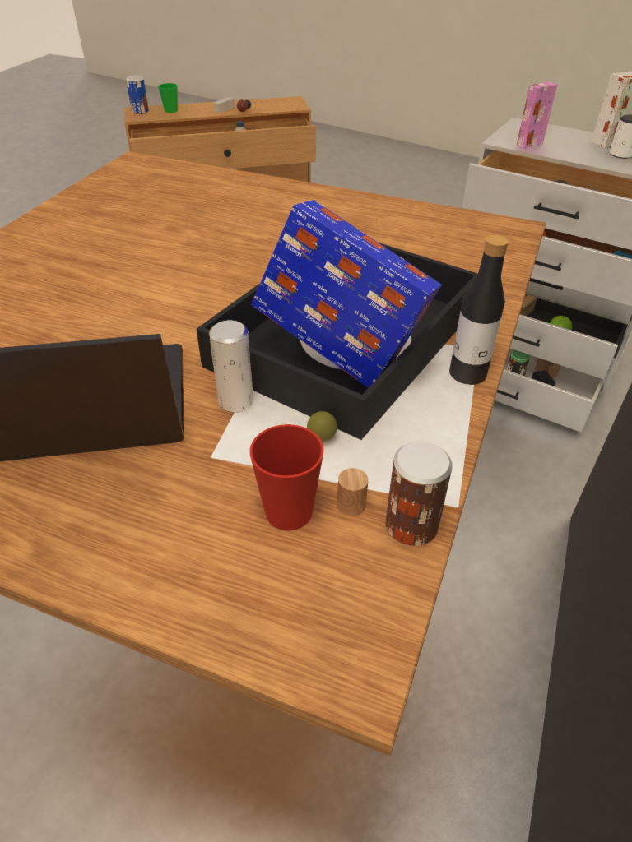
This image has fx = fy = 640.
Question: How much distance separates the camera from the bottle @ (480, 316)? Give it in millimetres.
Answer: around 916 mm

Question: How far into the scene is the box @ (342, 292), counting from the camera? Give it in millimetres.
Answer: around 897 mm

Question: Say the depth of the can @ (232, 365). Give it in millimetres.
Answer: around 884 mm

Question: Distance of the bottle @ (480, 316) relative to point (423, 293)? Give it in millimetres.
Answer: around 119 mm

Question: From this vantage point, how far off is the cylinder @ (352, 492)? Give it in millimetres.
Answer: around 778 mm

